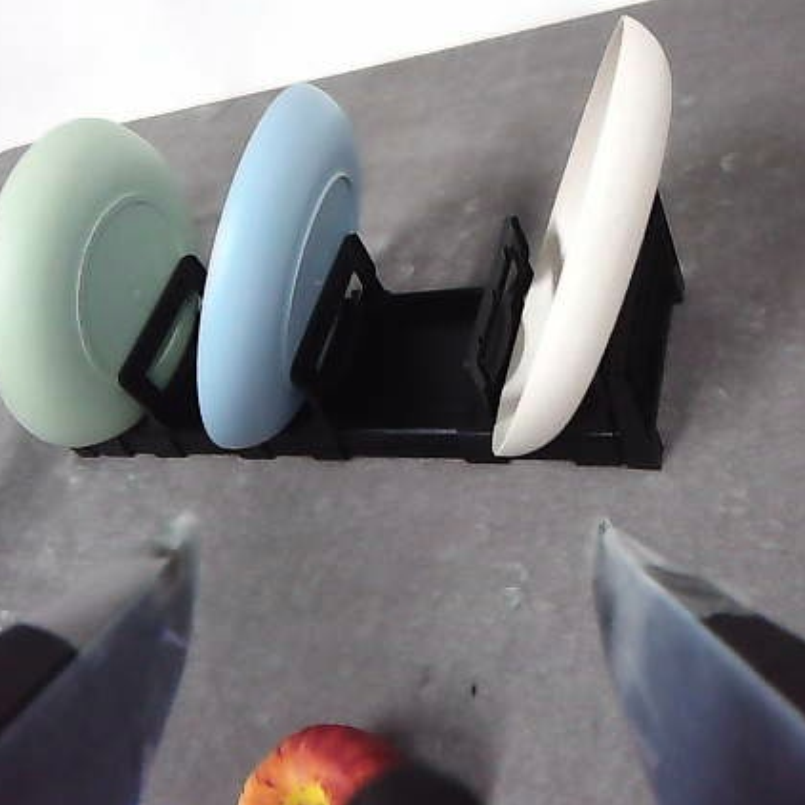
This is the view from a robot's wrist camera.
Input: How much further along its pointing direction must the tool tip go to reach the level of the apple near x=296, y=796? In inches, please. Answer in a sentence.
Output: In the gripper's forward direction, the gap from the tips to the apple near x=296, y=796 measures 5.2 inches.
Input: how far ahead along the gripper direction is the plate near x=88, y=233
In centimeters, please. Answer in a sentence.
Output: The approach-axis offset between the TCP and the plate near x=88, y=233 is 37.5 centimeters.
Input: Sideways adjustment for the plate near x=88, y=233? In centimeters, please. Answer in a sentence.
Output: The lateral shift required before the jaws line up with the plate near x=88, y=233 is 17.6 centimeters to the left.
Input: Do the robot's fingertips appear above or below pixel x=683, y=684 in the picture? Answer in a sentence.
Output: The robot's fingertips appear above pixel x=683, y=684 in the picture.
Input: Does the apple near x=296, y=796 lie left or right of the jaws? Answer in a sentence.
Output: With respect to the fingers, the apple near x=296, y=796 is located on the left.
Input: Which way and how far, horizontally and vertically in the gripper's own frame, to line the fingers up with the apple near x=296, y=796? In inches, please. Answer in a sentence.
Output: To center the apple near x=296, y=796 on the tool axis, the gripper moves 1.5 inches to the left and 7.6 inches down.
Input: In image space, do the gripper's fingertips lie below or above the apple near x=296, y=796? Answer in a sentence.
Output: The gripper's fingertips appear above the apple near x=296, y=796 in the picture.
